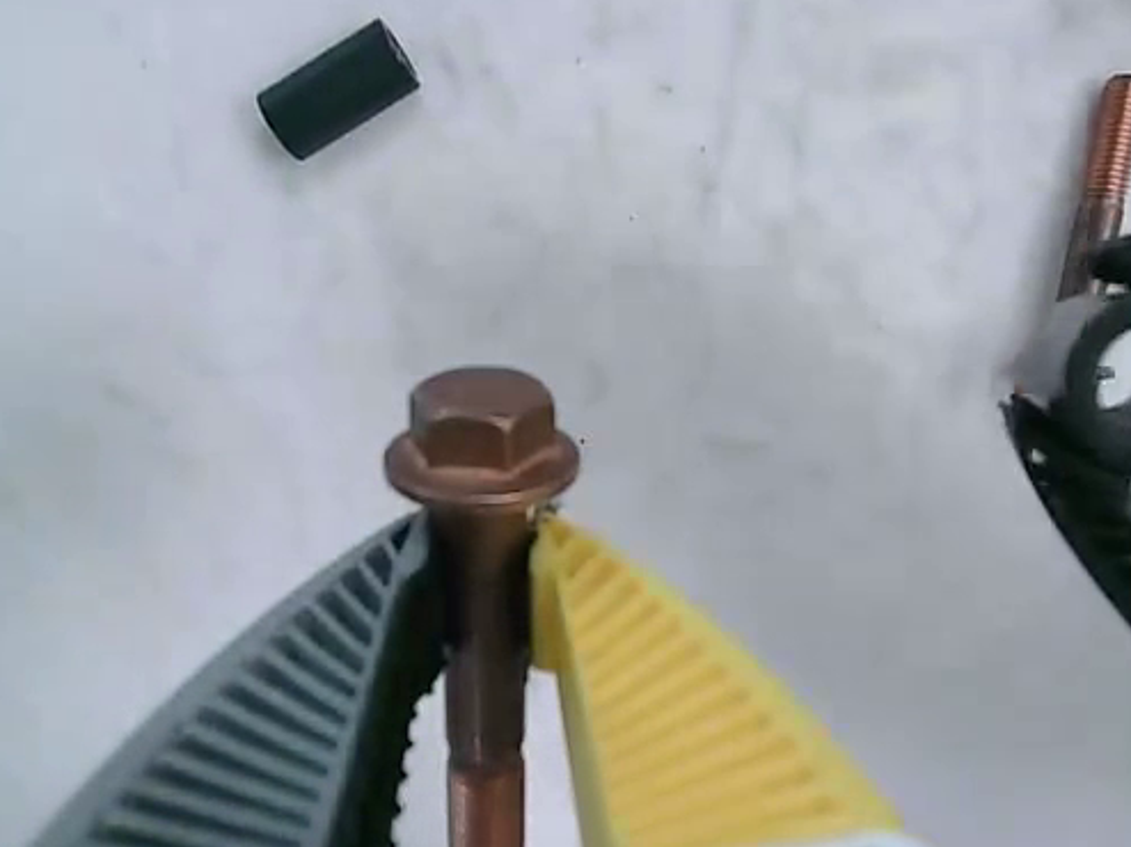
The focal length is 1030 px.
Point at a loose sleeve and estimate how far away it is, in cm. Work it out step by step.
Pixel: (335, 88)
Opposite edges: (273, 132), (401, 51)
Span in pixels = √((401 − 273)² + (132 − 51)²) = 151 px
Actual span ≈ 3.8 cm
Distance = focal length × actual span / span in pixels = 1030 × 3.8 / 151 = 25.9 cm
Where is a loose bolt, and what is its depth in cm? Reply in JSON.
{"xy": [1104, 168], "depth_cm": 24.5}
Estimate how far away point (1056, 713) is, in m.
0.26
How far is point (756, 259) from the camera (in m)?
0.26
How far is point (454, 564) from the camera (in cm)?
12.2
